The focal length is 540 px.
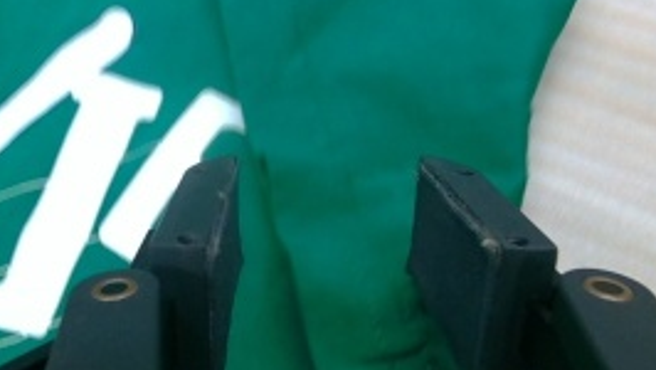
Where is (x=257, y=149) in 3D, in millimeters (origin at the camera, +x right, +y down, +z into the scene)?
(-16, -8, 116)

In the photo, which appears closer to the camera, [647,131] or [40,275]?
[40,275]

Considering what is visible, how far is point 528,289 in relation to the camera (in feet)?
0.242

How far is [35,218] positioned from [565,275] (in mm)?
117

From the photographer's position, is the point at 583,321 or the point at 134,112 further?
the point at 134,112

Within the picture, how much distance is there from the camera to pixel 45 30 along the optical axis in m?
0.147

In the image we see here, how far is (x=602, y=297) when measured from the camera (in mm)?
69

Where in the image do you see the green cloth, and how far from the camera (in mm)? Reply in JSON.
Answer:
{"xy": [348, 25], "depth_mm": 138}

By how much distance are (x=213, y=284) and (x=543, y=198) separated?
3.98 inches

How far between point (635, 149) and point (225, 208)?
120 mm

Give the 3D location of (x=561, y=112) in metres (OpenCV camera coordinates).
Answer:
(0.063, -0.020, 0.152)

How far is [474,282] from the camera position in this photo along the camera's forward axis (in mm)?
77

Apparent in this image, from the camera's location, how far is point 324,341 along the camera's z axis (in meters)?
0.097

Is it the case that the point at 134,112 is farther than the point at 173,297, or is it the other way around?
the point at 134,112

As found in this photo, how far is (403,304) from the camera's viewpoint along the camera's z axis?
0.101 m

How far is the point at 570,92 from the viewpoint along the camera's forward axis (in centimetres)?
15.5

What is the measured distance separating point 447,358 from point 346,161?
4.4 centimetres

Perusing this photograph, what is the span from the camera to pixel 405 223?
111 mm
